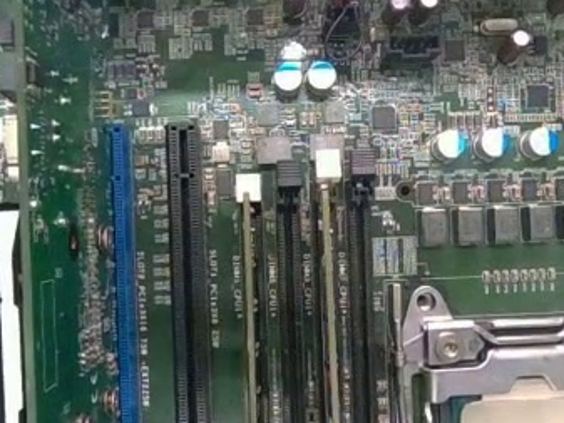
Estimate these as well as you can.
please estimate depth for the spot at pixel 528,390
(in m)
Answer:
Roughly 0.185 meters
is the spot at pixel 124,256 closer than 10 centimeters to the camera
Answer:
Nope
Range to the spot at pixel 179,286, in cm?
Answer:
Roughly 18.9 centimeters
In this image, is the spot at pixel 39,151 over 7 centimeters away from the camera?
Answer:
Yep
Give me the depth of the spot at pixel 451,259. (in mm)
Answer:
Roughly 191 millimeters
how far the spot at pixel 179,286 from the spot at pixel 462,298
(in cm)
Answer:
Roughly 8.1 centimeters
